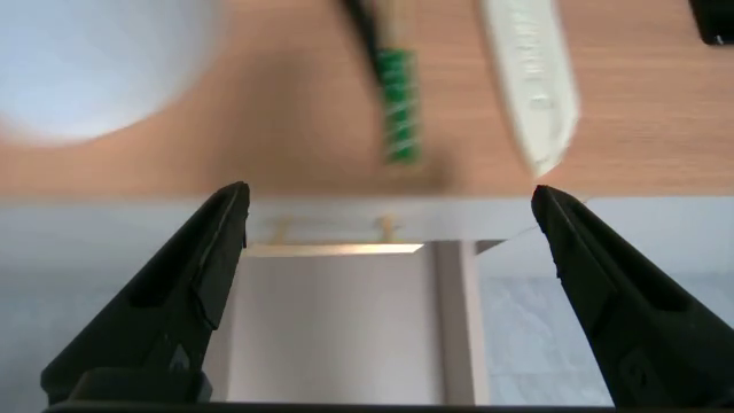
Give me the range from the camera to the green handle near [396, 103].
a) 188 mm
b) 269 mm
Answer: a) 188 mm
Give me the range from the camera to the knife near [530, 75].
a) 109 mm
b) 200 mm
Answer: b) 200 mm
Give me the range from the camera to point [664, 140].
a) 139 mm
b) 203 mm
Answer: b) 203 mm
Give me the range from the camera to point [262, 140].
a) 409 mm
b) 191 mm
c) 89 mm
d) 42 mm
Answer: b) 191 mm
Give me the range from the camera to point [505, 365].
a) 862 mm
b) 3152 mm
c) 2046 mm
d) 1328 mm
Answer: a) 862 mm
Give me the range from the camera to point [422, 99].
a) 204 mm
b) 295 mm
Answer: a) 204 mm
